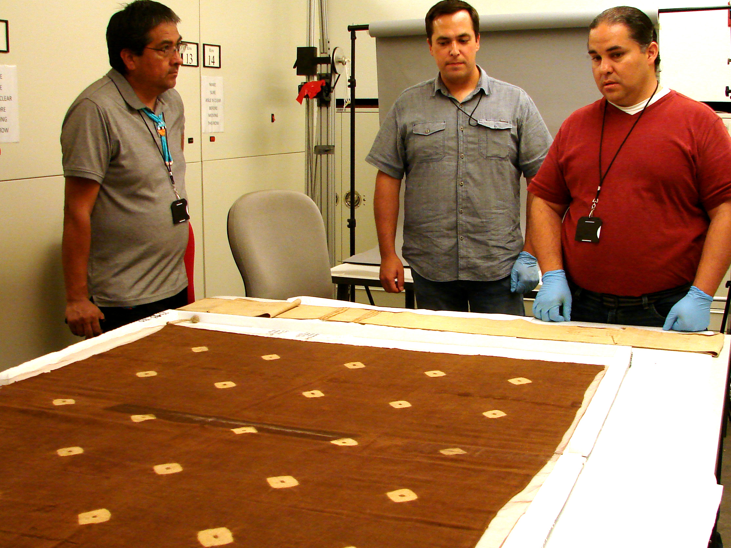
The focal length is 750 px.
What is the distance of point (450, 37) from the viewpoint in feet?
7.73

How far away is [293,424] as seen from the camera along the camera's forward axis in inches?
45.6

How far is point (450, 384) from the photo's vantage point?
133 centimetres

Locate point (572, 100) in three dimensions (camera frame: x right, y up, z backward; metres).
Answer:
(0.99, 0.83, -3.59)

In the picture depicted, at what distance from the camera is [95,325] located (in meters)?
2.10

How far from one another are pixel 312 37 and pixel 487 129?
2.24 m

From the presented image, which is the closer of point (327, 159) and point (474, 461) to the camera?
point (474, 461)

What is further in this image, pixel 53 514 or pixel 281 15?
pixel 281 15

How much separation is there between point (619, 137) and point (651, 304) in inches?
16.6

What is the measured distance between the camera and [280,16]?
447 cm

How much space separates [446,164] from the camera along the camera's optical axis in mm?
2451

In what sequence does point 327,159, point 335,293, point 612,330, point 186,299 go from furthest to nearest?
point 327,159 > point 335,293 > point 186,299 > point 612,330

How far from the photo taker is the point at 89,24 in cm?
293

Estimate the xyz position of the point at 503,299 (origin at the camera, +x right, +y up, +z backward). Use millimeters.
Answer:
(454, -84, -2482)

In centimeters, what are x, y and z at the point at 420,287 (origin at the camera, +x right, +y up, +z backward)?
(19, -5, -256)

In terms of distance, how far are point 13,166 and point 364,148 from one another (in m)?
2.64

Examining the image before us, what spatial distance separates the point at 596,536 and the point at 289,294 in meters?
1.82

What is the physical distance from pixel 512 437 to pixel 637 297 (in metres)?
0.91

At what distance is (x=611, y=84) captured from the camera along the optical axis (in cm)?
182

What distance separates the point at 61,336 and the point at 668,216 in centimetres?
217

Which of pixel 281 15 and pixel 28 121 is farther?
pixel 281 15

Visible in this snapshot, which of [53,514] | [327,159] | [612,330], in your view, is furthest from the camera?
[327,159]

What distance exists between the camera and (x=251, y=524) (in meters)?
0.86
